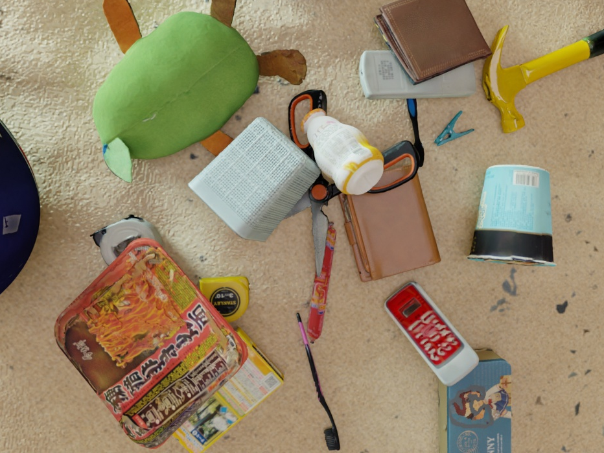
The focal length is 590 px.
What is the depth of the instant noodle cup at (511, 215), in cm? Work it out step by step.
Opposite edges: (510, 164), (510, 263)
True span across the view ≈ 12.5 cm
Span in the image = 263 - 164 = 99 px
Distance = focal length · true span / span in the image = 590 · 12.5 / 99 = 74.5 cm
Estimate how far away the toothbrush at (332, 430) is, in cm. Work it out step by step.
Opposite edges: (298, 313), (331, 451)
True span across the view ≈ 18.1 cm
Span in the image = √((331 - 298)² + (451 - 313)²) = 142 px
Distance = focal length · true span / span in the image = 590 · 18.1 / 142 = 75.2 cm
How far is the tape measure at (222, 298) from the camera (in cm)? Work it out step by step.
Opposite edges: (199, 287), (249, 287)
True span across the view ≈ 6.1 cm
Span in the image = 249 - 199 = 50 px
Distance = focal length · true span / span in the image = 590 · 6.1 / 50 = 72.0 cm
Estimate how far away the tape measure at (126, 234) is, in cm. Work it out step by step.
Opposite edges: (97, 246), (154, 225)
True span across the view ≈ 7.1 cm
Span in the image = √((154 - 97)² + (246 - 225)²) = 61 px
Distance = focal length · true span / span in the image = 590 · 7.1 / 61 = 68.7 cm
